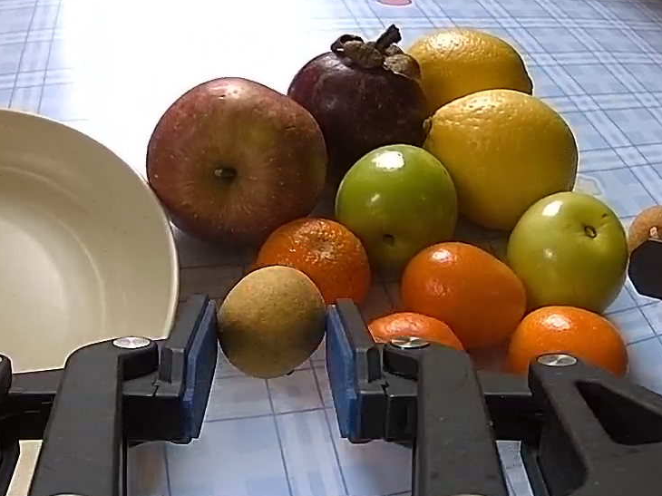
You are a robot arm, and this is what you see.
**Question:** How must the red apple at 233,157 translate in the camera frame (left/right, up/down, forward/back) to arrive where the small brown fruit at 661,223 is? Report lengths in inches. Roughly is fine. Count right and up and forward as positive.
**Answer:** [+6, -1, -1]

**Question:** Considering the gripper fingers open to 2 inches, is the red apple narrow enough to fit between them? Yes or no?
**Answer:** no

